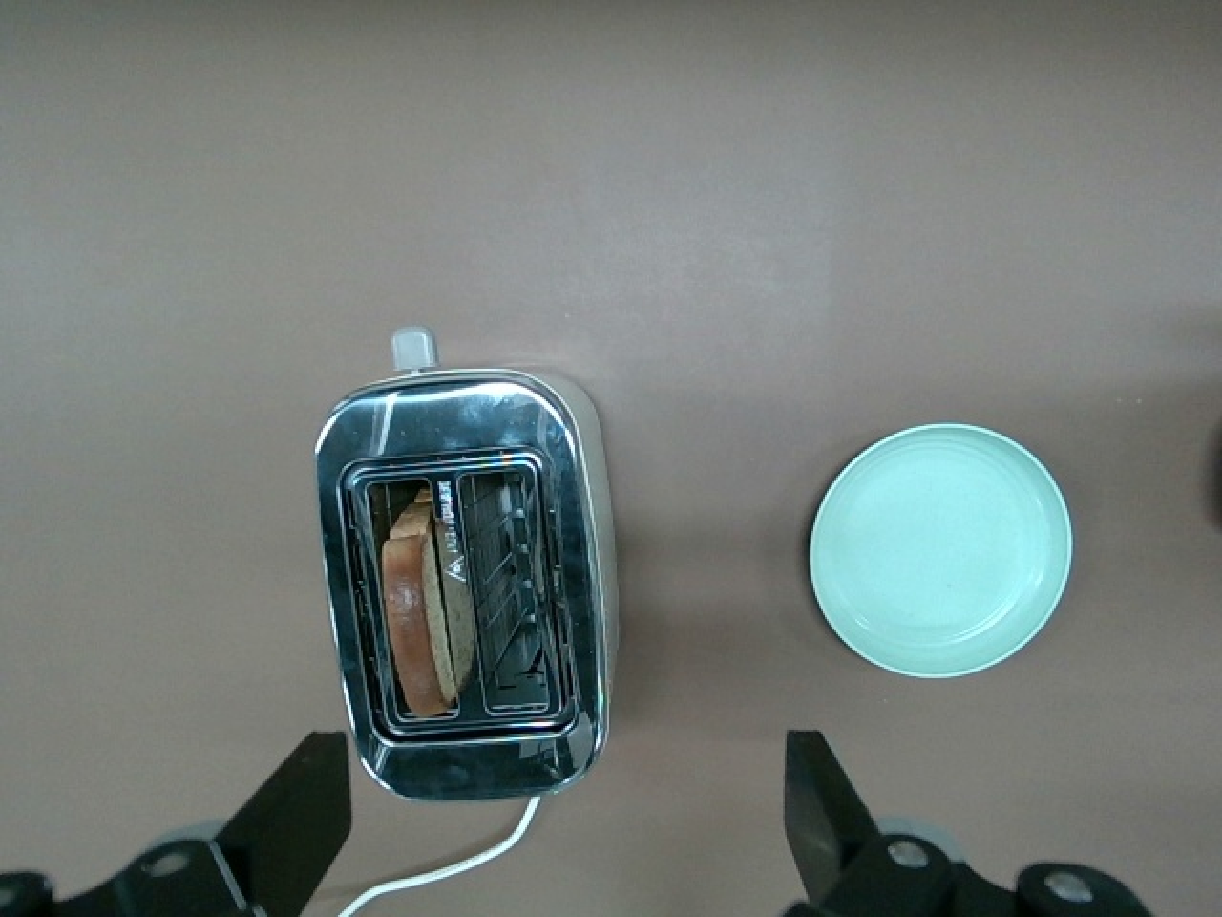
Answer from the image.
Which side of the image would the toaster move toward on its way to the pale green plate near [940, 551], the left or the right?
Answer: Right.
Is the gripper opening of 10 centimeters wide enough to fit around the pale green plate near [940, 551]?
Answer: No.
